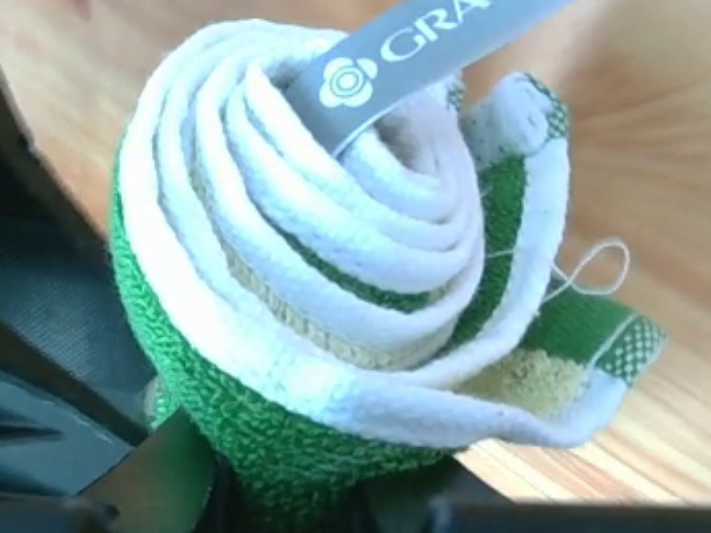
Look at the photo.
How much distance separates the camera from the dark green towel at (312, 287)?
approximately 3.4 in

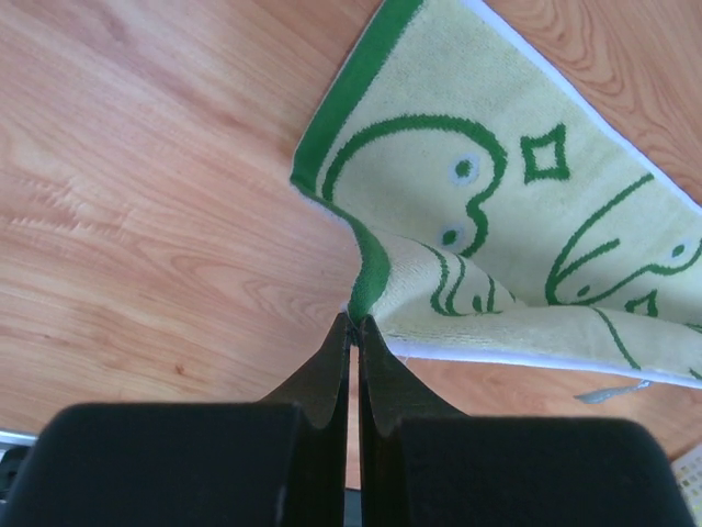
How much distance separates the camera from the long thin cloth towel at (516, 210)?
approximately 10.7 in

